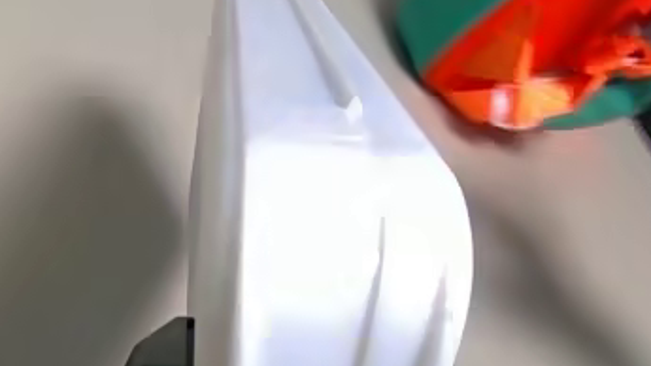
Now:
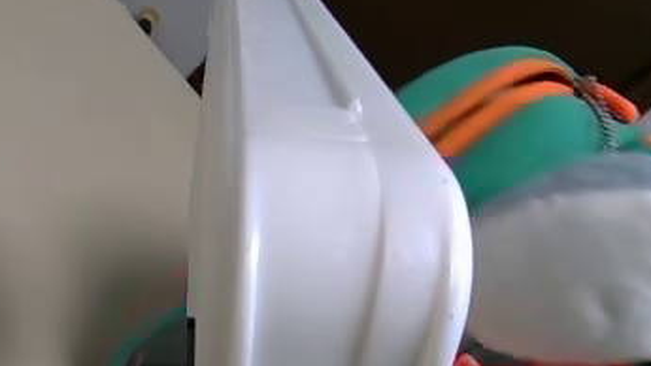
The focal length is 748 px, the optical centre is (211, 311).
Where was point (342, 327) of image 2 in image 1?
moved
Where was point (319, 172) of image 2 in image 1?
moved
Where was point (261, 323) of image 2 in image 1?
moved
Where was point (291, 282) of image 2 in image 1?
moved
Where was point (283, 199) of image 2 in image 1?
moved
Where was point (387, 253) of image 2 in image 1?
moved
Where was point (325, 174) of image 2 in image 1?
moved
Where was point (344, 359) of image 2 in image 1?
moved
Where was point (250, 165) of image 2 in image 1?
moved
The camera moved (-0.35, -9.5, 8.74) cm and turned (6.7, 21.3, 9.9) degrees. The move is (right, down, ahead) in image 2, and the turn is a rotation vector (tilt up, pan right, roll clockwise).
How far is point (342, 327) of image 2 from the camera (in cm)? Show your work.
Match in image 1: it moved, so can't triangulate
Depth by eye ≈ 7.9 cm
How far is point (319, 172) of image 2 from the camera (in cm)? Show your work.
Match in image 1: it moved, so can't triangulate
Depth by eye ≈ 7.9 cm
